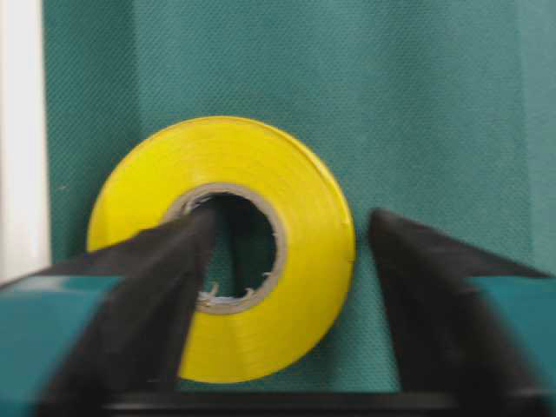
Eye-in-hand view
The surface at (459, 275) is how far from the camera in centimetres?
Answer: 10.3 centimetres.
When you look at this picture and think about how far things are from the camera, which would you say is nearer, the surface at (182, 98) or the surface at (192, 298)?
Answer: The surface at (192, 298).
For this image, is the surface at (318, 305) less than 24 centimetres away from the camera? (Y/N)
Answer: Y.
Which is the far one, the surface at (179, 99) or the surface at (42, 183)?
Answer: The surface at (179, 99).
